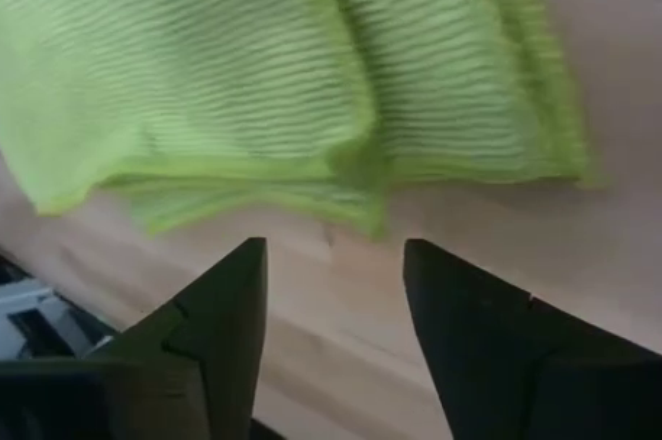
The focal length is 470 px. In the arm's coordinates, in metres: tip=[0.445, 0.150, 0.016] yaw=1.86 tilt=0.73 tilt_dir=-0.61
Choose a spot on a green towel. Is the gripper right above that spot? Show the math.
Green towel: pixel (210, 65)
Spot straight below the gripper: (381, 215)
Offset right in the picture ≈ -0.041 m
Offset up in the picture ≈ 0.033 m
Picture right, in the arm's axes = (cos(yaw), sin(yaw)) = (cos(1.86), sin(1.86)) = (-0.285, 0.958)
Picture up, in the arm's axes = (-sin(yaw), cos(yaw)) = (-0.958, -0.285)
Move = offset right × picture right + offset up × picture up = -0.041 × (-0.285, 0.958) + 0.033 × (-0.958, -0.285) = (-0.020, -0.049) m
New position = tip + move = (0.445, 0.150) + (-0.020, -0.049) = (0.425, 0.101) m
Distance to move = √((-0.020)² + (-0.049)²) = 0.053 m
Lined up (within 0.02 m)? 0.053 ≥ 0.02, so no
